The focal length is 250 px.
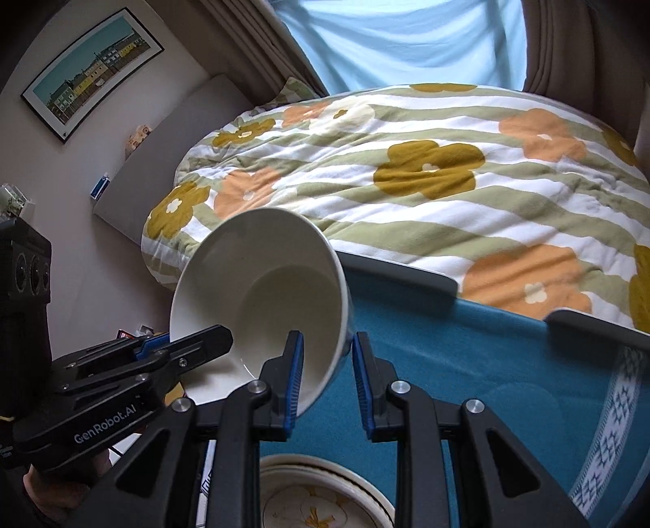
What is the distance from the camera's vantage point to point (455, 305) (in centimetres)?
21.9

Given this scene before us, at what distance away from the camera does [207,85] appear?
3.283 feet

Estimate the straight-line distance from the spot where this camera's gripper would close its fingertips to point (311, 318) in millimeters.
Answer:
25

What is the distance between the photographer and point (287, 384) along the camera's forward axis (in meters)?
0.077

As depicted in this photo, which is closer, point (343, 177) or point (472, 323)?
point (472, 323)

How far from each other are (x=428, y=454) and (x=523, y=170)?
64.4 cm

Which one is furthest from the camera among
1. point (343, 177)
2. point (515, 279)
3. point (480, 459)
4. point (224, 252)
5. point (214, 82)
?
point (214, 82)

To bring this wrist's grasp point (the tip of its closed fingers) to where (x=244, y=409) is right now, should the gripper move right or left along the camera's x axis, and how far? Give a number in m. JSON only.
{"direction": "left", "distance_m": 0.025}

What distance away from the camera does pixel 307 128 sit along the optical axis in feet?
2.712

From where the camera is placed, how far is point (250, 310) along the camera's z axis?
0.523 ft

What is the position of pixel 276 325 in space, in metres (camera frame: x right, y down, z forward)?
(-0.031, 0.030, 0.155)

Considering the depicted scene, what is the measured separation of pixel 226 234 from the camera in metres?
0.143

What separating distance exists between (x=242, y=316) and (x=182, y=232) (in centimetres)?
73.7

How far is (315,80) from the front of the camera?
3.513ft

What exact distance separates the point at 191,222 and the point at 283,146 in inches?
16.76

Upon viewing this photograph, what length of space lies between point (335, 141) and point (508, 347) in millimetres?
770

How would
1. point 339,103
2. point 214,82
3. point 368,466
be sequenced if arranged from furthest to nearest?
point 214,82
point 339,103
point 368,466

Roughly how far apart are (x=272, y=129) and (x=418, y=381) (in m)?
1.077

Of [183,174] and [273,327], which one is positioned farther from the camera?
[183,174]

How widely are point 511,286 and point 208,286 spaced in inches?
17.73

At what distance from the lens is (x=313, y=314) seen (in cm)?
15.0

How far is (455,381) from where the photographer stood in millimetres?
191

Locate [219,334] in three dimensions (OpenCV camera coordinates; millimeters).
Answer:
(-63, 34, 138)

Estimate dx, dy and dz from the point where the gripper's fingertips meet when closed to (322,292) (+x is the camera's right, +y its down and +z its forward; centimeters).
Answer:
(-0.3, -2.8, 2.3)

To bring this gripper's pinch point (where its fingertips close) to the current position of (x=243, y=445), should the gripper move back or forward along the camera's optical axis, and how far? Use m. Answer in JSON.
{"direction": "back", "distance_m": 0.078}

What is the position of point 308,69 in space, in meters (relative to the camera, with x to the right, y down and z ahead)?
(-0.091, -1.137, 1.008)
